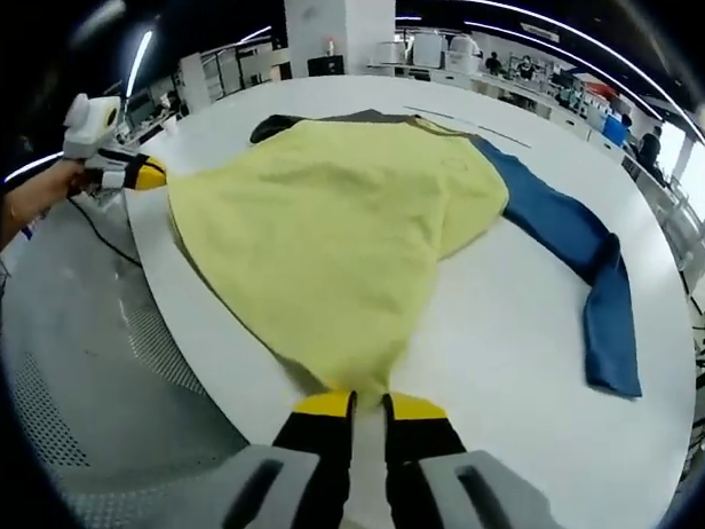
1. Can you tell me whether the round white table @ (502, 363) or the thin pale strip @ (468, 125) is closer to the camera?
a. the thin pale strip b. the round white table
b. the round white table
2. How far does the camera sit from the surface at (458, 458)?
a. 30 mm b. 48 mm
b. 48 mm
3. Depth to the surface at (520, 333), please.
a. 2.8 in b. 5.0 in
b. 5.0 in
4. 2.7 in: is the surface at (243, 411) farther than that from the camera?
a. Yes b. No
a. Yes
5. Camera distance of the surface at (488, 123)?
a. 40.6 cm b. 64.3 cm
a. 40.6 cm
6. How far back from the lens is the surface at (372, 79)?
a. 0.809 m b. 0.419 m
a. 0.809 m
